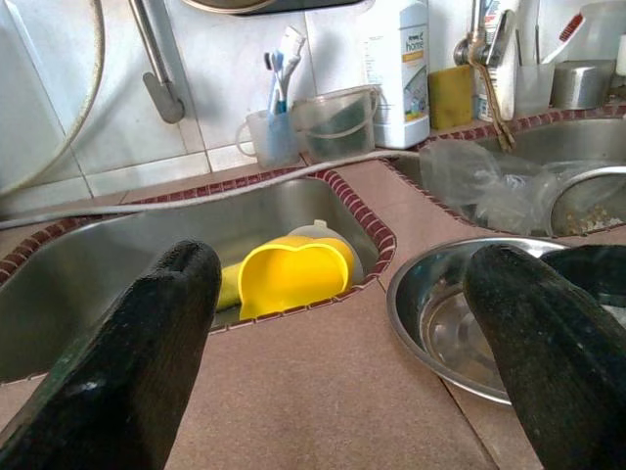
pixel x=149, y=18 depth value (cm) = 51.4
camera depth of pixel x=5, y=27 (cm) = 49.0
depth separation pixel x=513, y=352 to pixel x=85, y=318 (cm) = 44.1
farther from lens, pixel x=592, y=234 or pixel x=558, y=402 = pixel x=592, y=234
lens-to-pixel x=558, y=71 distance (cm) = 61.8
